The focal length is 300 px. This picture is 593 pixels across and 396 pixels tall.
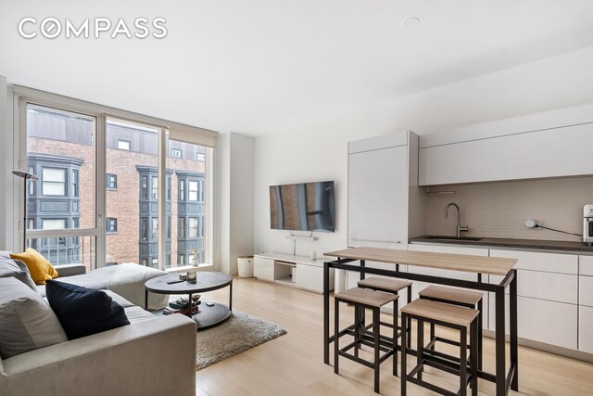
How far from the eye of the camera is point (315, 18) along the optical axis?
7.48ft

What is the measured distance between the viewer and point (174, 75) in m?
3.25

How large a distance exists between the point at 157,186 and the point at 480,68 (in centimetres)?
462

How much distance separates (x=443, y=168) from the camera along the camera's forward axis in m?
3.27

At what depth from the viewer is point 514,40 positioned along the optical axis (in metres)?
2.56

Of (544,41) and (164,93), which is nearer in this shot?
(544,41)

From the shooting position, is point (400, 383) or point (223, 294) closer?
point (400, 383)

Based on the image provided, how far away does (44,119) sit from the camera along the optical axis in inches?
150

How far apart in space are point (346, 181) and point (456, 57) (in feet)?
6.88

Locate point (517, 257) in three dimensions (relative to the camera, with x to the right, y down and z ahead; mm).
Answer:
(1914, 514, 2604)

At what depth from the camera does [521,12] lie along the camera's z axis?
220cm

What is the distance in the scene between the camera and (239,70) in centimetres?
314

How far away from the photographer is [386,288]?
2363 millimetres

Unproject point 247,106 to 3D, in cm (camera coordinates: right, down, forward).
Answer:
(-68, -129, 422)

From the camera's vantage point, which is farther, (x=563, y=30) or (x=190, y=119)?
(x=190, y=119)

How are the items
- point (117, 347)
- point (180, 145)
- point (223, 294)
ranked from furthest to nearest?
point (180, 145), point (223, 294), point (117, 347)

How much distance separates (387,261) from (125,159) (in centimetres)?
411

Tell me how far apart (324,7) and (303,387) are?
2672 millimetres

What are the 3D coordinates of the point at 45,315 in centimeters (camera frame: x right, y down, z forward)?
(-118, 56, 142)

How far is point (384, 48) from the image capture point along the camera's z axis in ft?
8.87

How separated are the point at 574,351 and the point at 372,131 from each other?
304 cm

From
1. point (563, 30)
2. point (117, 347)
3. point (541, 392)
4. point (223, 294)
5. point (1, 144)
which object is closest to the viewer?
point (117, 347)

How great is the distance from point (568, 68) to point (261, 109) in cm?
342
